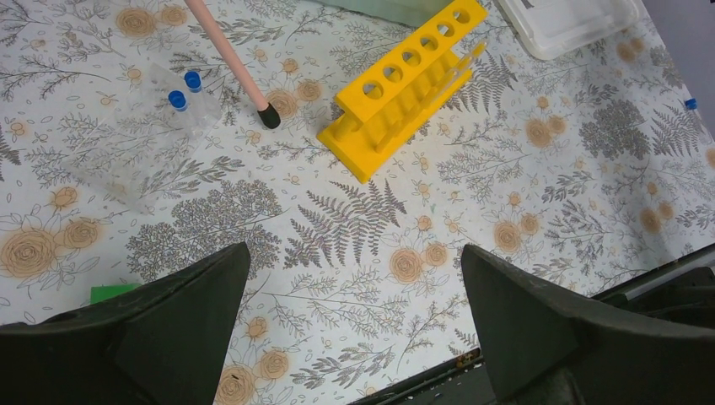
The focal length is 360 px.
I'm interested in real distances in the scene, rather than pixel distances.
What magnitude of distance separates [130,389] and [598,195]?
1.973 ft

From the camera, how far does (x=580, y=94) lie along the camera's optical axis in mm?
567

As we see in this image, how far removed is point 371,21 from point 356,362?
43.0 cm

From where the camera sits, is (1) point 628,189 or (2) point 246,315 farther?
(1) point 628,189

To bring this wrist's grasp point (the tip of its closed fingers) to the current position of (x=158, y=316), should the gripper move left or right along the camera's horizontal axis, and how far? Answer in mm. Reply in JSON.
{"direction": "left", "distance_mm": 44}

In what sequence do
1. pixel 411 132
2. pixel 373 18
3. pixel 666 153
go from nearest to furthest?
pixel 411 132, pixel 373 18, pixel 666 153

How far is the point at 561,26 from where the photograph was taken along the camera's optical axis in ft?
1.940

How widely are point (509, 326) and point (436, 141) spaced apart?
0.391m

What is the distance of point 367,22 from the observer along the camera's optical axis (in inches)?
19.27

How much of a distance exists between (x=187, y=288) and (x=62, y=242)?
32.7 cm

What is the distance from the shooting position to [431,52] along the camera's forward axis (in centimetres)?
38.8

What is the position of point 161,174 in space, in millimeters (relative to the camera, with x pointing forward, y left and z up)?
(369, 202, 33)

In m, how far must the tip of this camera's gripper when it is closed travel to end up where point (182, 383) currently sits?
0.076

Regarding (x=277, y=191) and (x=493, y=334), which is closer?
(x=493, y=334)

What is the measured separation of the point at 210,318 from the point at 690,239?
2.331 ft

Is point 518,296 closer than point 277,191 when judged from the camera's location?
Yes

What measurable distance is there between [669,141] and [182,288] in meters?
0.765

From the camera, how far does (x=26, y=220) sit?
1.073 feet

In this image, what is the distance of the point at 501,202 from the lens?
18.62 inches

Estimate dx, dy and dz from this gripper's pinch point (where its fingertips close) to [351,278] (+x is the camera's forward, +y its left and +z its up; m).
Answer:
(0.245, 0.006, -0.060)

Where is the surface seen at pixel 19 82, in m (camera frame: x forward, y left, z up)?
(0.355, 0.335, 0.123)

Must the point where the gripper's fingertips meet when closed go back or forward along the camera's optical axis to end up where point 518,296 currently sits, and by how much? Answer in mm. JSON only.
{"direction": "back", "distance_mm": 54}

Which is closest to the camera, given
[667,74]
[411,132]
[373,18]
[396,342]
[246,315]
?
[246,315]

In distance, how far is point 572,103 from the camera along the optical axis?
0.558 m

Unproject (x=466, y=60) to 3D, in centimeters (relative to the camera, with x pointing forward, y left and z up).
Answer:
(40.9, -12.2, 16.6)

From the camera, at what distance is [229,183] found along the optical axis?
0.385m

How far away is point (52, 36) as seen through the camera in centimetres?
37.4
